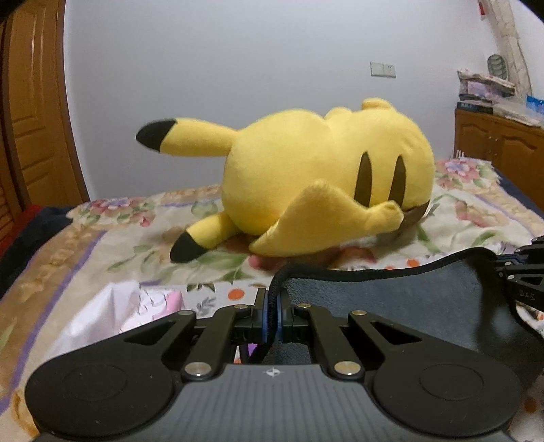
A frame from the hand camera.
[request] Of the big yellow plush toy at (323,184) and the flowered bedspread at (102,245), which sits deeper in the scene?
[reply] The flowered bedspread.
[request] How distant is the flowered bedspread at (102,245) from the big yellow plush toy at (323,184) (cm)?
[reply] 46.7 centimeters.
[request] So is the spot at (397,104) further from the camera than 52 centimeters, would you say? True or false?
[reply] True.
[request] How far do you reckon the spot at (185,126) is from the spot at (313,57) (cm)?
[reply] 119.5 centimeters.
